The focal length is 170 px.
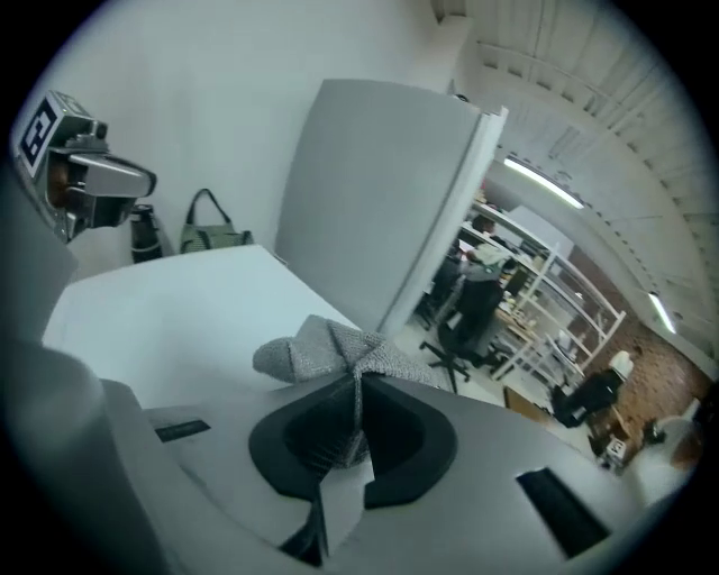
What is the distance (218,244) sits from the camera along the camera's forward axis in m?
0.48
